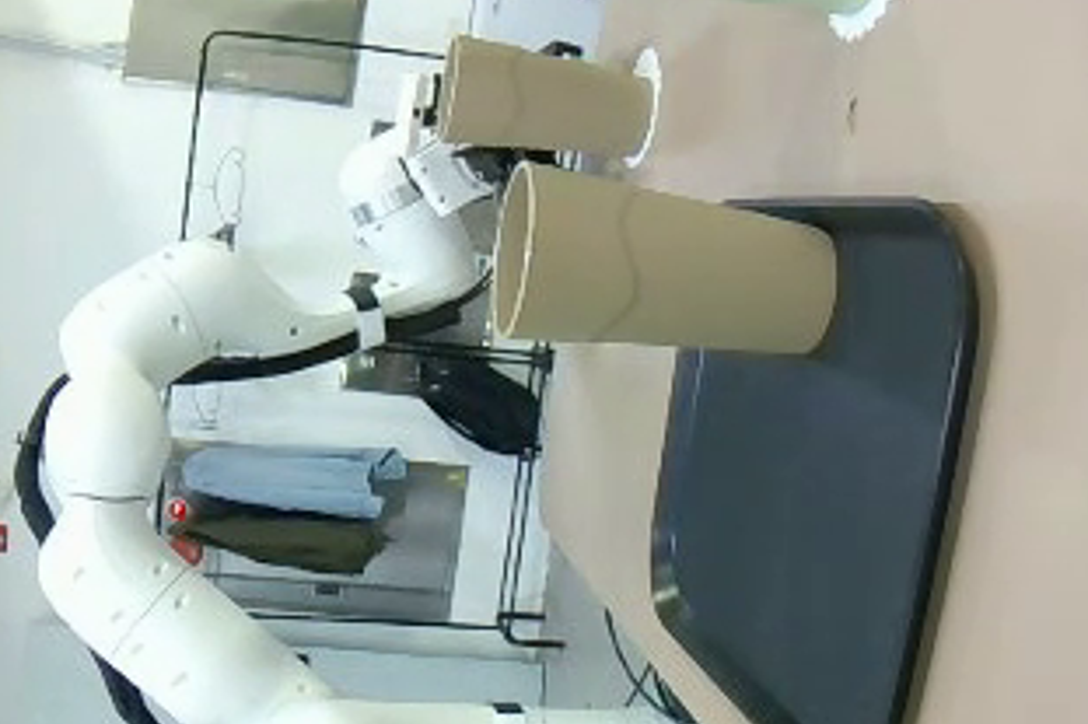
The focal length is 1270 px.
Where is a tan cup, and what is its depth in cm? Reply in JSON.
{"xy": [603, 260], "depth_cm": 56.3}
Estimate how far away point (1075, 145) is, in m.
0.411
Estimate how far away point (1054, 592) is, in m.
0.417
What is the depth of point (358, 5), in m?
4.017
